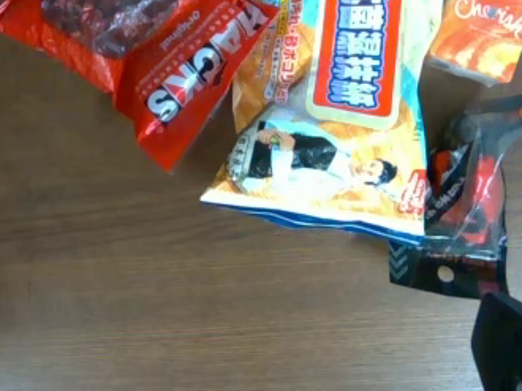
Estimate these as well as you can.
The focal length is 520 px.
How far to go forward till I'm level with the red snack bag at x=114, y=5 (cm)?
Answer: 23.3 centimeters
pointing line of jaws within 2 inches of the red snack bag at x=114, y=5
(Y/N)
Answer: N
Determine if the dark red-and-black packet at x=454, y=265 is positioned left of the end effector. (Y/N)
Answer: N
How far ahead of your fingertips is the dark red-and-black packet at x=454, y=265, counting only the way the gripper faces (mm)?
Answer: 183 millimeters
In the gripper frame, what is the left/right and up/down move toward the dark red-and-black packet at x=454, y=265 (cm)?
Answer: right 14.4 centimeters and down 13.7 centimeters
